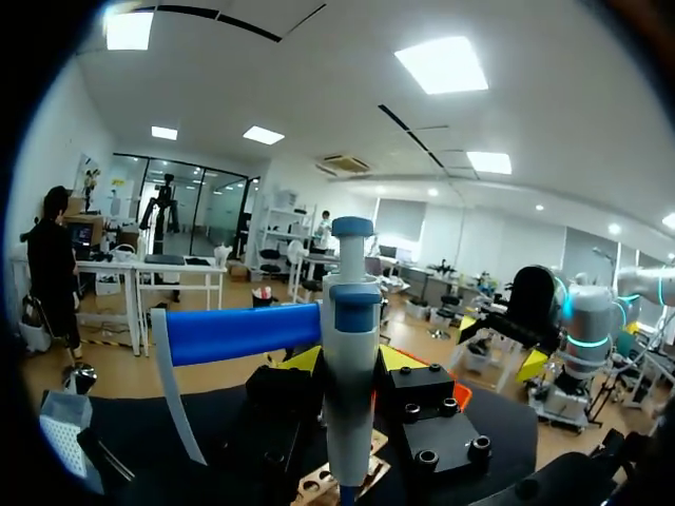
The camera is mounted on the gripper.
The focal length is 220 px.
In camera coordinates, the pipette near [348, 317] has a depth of 8 centimetres.
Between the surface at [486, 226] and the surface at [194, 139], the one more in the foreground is the surface at [194, 139].
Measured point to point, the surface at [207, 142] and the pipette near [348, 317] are 509 centimetres apart.
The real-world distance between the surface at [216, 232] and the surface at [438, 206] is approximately 564 centimetres.
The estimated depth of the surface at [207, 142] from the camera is 343 centimetres.
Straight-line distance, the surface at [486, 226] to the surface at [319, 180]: 415 centimetres.
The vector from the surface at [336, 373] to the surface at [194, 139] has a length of 505 centimetres.
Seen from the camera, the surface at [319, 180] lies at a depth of 526 centimetres.
